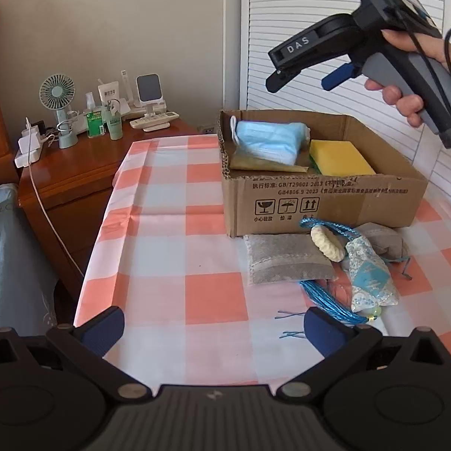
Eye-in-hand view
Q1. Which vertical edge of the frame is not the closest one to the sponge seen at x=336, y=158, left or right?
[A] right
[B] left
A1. B

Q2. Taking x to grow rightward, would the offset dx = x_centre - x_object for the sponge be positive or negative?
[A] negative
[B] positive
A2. A

